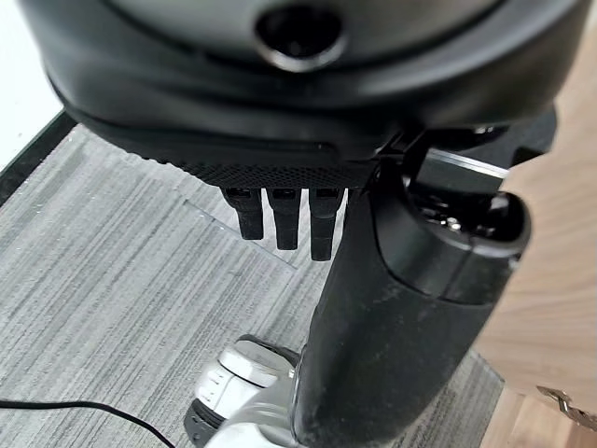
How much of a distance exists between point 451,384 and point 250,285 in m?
0.418

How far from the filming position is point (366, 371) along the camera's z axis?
74 millimetres

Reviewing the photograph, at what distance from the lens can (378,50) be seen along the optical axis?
0.042 meters

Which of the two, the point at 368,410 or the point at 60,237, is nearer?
the point at 368,410

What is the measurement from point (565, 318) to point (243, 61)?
1.181 feet

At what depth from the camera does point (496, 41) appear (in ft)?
0.132

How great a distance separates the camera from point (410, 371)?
2.77 inches

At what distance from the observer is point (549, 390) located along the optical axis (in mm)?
384

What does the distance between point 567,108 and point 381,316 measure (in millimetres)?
184

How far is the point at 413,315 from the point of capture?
0.205 ft

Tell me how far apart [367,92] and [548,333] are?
383 mm

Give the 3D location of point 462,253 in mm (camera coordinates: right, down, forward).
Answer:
(29, 3, 53)

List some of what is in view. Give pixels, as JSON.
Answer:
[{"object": "black strip", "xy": [27, 154]}]

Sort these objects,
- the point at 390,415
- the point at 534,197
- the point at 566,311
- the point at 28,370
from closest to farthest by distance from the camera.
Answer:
the point at 390,415 → the point at 534,197 → the point at 566,311 → the point at 28,370

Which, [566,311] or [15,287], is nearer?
[566,311]

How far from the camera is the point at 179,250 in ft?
1.764

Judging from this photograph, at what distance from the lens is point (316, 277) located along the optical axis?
0.547m

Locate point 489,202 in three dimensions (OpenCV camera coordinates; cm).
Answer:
(3.8, -0.7, 6.0)
